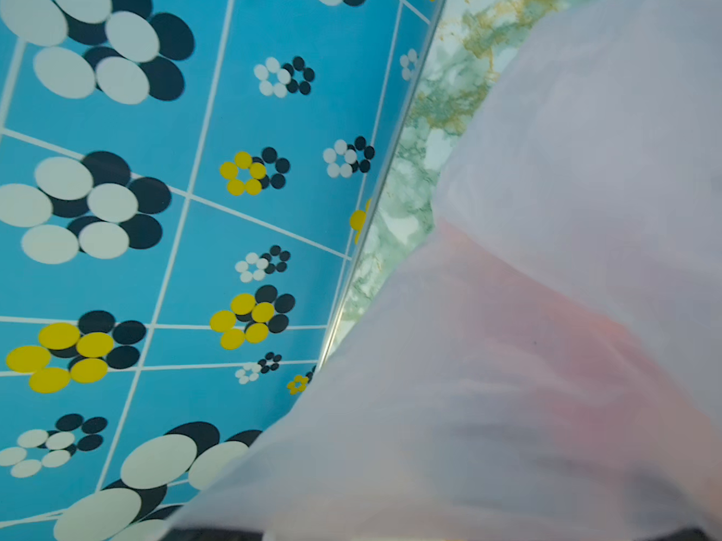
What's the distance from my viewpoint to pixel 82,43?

Depth: 0.363 metres.

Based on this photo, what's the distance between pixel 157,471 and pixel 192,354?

0.163 metres

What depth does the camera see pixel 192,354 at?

The depth is 0.507 metres.

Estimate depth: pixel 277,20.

0.414 metres from the camera.

